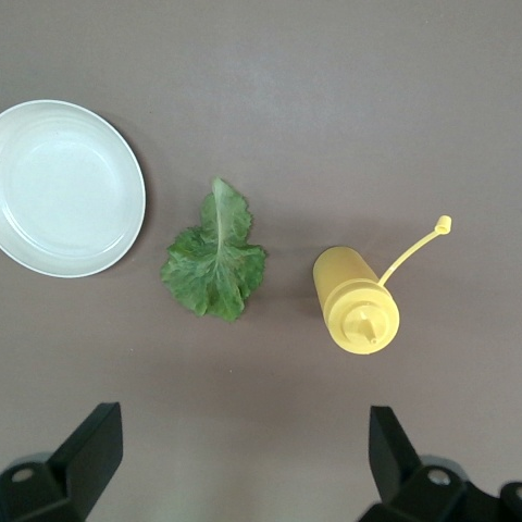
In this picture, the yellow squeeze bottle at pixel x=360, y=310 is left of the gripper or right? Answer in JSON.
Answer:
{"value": "right"}
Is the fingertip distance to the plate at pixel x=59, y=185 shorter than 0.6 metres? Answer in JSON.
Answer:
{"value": true}
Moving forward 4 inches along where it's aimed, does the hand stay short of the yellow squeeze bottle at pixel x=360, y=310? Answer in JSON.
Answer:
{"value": true}
